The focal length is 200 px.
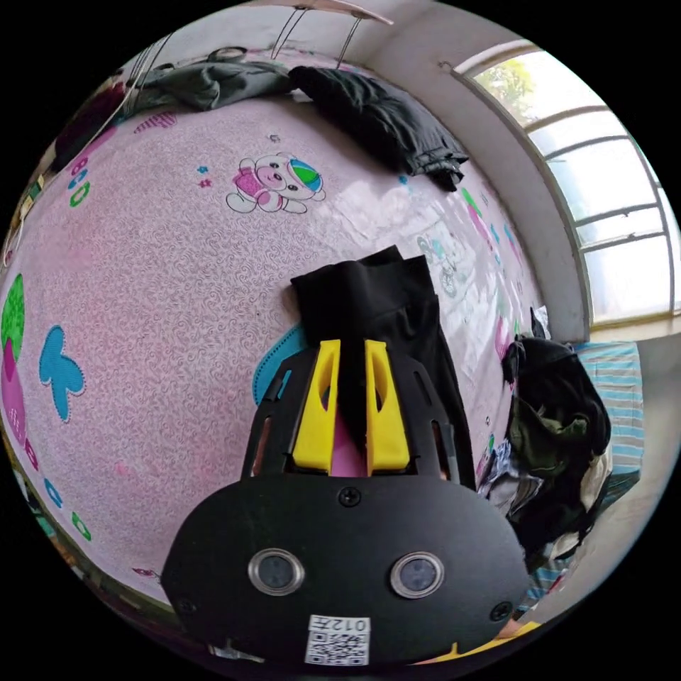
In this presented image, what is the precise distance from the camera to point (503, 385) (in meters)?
0.49

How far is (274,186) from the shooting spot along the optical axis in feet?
0.67

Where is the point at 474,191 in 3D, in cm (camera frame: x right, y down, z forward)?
(60.1, -71.8, 63.7)

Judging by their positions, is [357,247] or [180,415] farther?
[357,247]

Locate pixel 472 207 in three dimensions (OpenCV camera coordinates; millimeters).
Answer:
(483, -524, 554)

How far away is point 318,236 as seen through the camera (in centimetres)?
23.0

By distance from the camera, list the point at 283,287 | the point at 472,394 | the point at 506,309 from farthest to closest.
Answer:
the point at 506,309, the point at 472,394, the point at 283,287

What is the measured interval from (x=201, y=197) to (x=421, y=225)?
0.38m

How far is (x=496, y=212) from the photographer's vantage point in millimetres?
780

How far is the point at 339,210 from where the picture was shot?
0.25 meters

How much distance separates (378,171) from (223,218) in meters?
0.32

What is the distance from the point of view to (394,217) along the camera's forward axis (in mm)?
307

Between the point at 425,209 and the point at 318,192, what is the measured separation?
27.3cm

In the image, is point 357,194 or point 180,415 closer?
point 180,415

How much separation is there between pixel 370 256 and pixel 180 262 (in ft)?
0.76

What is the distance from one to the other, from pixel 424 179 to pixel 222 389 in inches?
24.65

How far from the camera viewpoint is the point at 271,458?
0.199ft

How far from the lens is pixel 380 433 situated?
7.1cm

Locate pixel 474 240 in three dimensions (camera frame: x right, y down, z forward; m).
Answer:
(0.394, -0.321, 0.485)

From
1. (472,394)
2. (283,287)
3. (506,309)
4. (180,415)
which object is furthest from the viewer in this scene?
(506,309)

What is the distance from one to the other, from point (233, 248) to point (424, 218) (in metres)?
0.38

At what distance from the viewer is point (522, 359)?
0.52 metres

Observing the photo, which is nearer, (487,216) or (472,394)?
(472,394)
